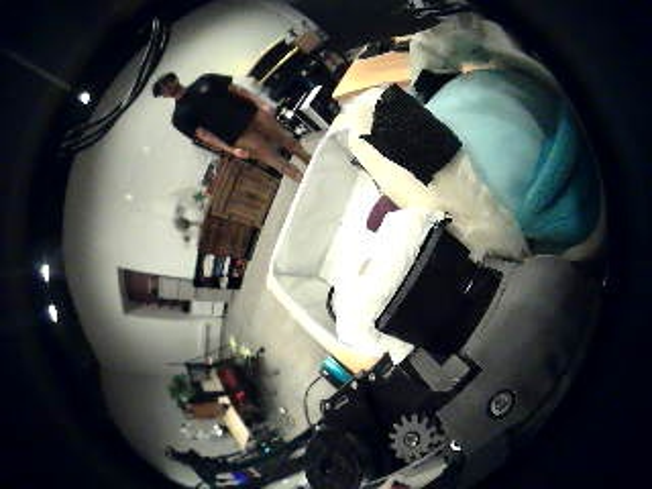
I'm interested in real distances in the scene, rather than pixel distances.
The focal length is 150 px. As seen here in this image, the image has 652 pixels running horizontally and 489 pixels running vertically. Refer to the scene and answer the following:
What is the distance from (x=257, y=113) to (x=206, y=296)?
2.717 m

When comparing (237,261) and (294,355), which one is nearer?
(294,355)

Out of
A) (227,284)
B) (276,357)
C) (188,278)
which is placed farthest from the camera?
(227,284)

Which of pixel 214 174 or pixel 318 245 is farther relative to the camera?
pixel 214 174

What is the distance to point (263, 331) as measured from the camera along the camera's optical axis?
176.7 centimetres

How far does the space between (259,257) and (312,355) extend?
147.9 cm

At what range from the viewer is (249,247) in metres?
2.296

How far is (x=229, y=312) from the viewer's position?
2576 millimetres

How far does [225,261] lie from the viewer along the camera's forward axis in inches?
84.10

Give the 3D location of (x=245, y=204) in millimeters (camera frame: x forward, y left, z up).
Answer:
(1955, 1067, 494)

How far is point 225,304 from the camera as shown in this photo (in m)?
2.591

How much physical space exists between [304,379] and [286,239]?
171.4 cm

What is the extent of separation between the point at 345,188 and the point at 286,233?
18.9cm

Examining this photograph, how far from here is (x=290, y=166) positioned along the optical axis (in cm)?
142.7

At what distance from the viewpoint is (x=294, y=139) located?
4.362ft

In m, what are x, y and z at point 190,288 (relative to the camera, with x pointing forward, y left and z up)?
(1.895, 2.106, -0.758)

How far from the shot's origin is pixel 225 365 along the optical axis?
1350 mm

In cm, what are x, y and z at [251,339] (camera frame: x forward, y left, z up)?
(192.1, 106.5, -147.2)

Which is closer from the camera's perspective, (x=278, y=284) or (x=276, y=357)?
(x=278, y=284)

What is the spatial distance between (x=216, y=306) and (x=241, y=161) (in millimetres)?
2616

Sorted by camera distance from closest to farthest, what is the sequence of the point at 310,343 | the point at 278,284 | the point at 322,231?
the point at 278,284, the point at 322,231, the point at 310,343

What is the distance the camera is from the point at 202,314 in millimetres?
2261

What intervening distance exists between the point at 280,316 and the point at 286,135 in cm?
189.9
